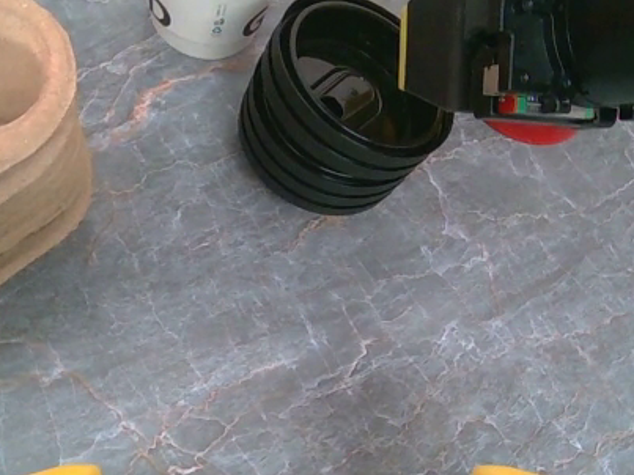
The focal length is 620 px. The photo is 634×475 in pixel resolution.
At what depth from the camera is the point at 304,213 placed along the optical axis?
1.049 ft

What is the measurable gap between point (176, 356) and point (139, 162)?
0.10 meters

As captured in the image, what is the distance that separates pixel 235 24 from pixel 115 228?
12.0cm

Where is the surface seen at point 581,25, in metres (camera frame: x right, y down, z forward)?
(0.083, -0.067, 0.204)

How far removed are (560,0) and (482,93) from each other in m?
0.04

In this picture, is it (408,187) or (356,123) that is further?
(408,187)

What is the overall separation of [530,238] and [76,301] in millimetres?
242

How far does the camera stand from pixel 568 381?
0.32 meters

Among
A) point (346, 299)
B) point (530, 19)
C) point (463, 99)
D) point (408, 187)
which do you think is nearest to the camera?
point (530, 19)

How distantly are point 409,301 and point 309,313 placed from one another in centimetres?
5.4

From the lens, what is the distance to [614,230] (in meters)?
0.37

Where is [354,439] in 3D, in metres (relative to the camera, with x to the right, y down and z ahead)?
(0.017, 0.093, 0.281)

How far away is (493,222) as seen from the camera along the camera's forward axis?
1.145ft

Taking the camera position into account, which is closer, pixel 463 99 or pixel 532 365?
pixel 463 99

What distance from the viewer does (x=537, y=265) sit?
0.35 metres

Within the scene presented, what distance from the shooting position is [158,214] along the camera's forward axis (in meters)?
0.30

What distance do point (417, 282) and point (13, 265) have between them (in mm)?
192

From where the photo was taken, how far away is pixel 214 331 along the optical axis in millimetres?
283

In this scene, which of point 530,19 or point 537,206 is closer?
point 530,19

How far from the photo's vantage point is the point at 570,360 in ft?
1.07

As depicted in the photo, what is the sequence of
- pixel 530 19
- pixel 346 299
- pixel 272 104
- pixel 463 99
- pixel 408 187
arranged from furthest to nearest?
1. pixel 408 187
2. pixel 346 299
3. pixel 272 104
4. pixel 463 99
5. pixel 530 19

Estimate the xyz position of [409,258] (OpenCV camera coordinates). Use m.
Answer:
(0.048, 0.011, 0.326)

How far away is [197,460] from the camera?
0.849ft
